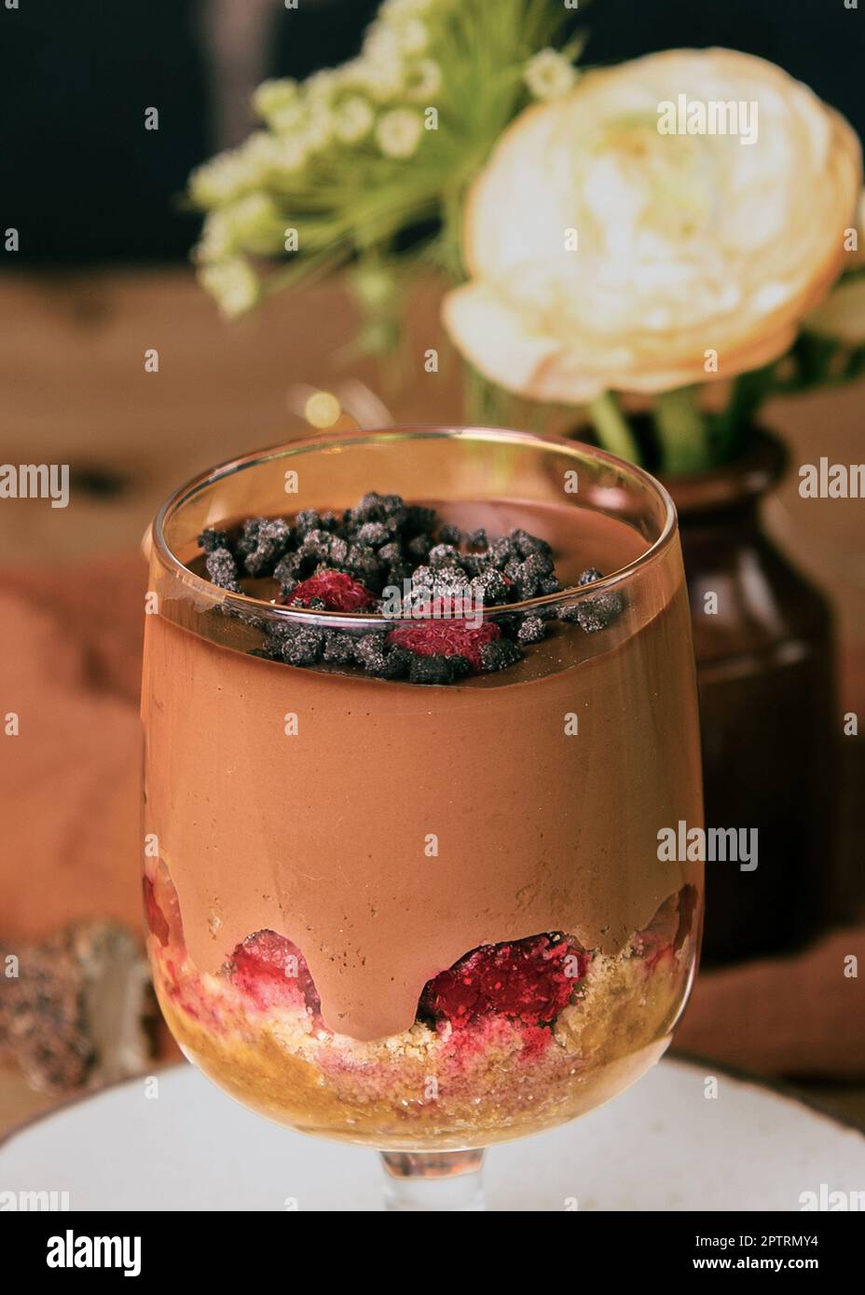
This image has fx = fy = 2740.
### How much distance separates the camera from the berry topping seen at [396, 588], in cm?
Approximately 39.6 centimeters.

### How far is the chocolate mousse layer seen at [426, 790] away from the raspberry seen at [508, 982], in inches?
Approximately 1.2 inches.

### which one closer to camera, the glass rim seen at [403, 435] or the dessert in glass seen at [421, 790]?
The dessert in glass.

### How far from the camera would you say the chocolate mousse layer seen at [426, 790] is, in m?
Approximately 0.374 meters.

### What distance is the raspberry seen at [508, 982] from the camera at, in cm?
Approximately 38.1 centimeters.

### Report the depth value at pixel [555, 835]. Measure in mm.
Approximately 381 millimeters.

